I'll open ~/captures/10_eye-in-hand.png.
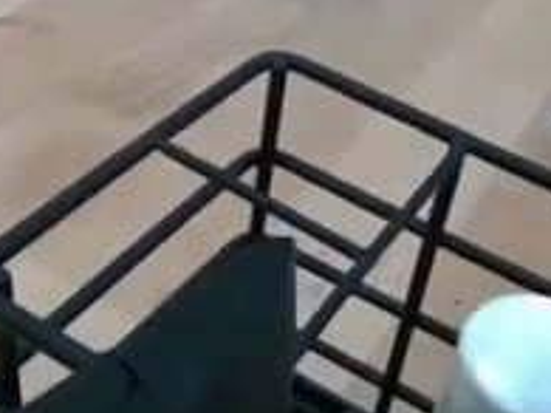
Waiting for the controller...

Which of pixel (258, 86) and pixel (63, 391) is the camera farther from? pixel (258, 86)
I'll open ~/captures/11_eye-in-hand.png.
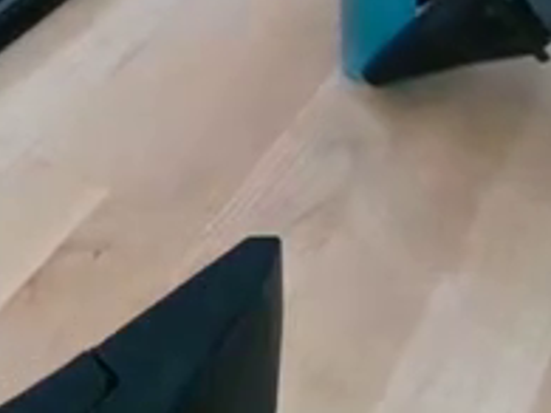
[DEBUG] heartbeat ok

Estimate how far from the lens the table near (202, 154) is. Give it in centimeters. 39.9
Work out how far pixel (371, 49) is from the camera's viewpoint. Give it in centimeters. 39.8
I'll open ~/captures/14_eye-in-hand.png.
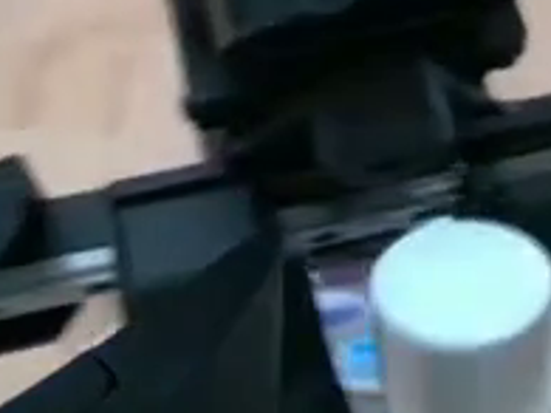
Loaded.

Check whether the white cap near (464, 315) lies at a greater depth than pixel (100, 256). no
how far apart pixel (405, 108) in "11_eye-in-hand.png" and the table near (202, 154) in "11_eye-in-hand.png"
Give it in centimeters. 9.2
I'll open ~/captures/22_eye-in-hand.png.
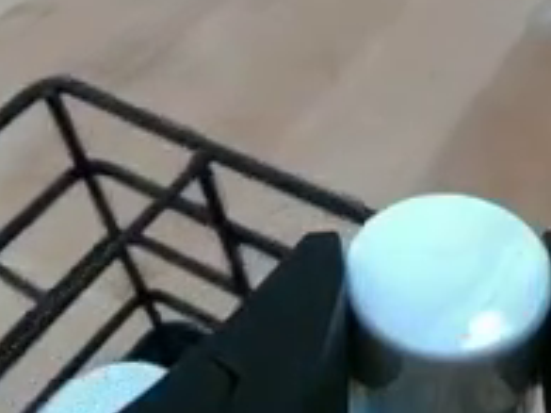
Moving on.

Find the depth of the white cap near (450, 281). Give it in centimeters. 9.6
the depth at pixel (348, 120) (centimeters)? 29.2
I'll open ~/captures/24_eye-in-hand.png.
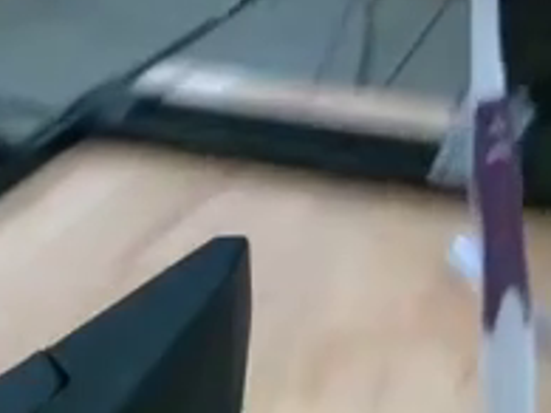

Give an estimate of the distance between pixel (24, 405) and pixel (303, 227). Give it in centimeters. 54.1
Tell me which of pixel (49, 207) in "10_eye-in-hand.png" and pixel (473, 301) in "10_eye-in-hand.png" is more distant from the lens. pixel (473, 301) in "10_eye-in-hand.png"
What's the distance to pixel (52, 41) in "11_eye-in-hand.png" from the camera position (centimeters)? 46.7
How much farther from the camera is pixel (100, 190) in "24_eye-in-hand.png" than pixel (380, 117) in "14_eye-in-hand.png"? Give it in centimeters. 50.9
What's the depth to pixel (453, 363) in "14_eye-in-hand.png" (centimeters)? 10.9
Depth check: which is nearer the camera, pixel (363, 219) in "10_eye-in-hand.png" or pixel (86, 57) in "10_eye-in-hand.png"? pixel (363, 219) in "10_eye-in-hand.png"
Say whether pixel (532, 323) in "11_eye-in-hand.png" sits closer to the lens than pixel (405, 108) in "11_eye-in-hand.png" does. yes
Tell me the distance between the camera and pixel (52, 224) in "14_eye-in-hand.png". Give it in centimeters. 15.7
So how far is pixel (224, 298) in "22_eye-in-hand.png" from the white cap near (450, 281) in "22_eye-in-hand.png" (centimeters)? 16.4
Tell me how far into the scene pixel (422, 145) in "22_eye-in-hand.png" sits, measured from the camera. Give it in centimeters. 27.9
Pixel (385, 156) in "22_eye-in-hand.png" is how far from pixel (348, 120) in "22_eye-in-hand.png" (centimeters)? 2.1
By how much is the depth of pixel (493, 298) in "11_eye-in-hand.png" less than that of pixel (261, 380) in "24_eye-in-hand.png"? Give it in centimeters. 14.5
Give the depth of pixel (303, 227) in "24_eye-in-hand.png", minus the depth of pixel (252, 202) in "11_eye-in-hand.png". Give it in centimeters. 23.4
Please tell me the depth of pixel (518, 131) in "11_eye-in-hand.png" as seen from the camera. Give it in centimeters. 38.8
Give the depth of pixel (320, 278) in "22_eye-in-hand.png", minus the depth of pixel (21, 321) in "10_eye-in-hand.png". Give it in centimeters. -2.2
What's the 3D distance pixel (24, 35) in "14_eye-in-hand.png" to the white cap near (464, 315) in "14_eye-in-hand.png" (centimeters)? 31.3
